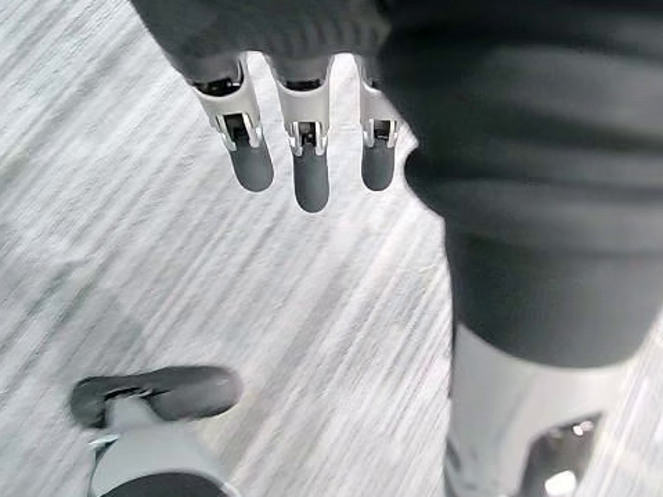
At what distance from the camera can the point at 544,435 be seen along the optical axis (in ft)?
0.22

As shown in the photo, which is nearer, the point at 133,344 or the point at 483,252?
the point at 483,252

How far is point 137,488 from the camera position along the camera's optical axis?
26.5cm

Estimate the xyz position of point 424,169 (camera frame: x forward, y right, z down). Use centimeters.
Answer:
(6.1, 1.4, -1.2)

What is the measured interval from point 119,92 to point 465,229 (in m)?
0.59

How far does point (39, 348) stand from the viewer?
49.5cm

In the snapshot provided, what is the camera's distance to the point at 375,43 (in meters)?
0.07

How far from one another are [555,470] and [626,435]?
3.236 ft

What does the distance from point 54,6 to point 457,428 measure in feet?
2.17

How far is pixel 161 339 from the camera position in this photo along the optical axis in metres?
0.53

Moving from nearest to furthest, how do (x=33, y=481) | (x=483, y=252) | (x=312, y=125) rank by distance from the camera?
(x=483, y=252) → (x=312, y=125) → (x=33, y=481)

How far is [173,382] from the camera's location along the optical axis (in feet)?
1.67

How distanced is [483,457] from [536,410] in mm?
15

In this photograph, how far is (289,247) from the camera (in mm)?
578

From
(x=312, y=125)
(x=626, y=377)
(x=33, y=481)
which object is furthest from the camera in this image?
(x=626, y=377)

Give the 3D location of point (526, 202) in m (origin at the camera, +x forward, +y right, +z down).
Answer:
(0.054, 0.025, -0.006)

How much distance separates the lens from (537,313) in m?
0.06

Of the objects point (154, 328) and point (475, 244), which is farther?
point (154, 328)

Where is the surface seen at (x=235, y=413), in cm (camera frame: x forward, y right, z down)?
(54.5, -12.3, 21.5)

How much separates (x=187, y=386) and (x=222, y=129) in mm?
448

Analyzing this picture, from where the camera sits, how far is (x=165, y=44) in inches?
3.19

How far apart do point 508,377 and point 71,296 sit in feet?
1.83

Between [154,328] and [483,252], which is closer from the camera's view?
[483,252]
